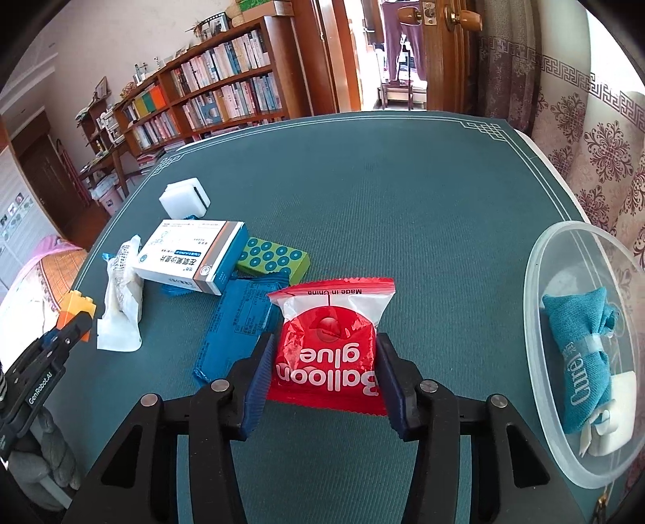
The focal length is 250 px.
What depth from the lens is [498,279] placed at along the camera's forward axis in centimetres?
15.9

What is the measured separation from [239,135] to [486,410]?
0.521 meters

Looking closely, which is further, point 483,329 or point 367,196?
point 367,196

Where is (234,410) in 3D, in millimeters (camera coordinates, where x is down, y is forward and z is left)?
(45, 68, 29)

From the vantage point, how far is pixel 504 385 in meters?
0.116

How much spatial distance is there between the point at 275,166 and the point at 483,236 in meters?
0.262

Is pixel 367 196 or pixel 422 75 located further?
pixel 422 75

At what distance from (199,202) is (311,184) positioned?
0.135 m

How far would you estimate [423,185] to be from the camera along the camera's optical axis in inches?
9.26

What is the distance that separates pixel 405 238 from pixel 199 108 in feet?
5.135

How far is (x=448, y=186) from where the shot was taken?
0.751 feet

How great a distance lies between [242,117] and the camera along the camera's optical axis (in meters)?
1.111

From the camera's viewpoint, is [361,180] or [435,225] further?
[361,180]

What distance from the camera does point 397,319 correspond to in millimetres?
160

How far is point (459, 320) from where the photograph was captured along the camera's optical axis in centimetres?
15.0

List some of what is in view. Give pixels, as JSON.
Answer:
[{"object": "orange-yellow brick", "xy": [77, 310]}]

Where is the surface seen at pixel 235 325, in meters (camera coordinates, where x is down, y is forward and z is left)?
(0.035, 0.156, 0.059)

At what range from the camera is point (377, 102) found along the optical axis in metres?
2.484
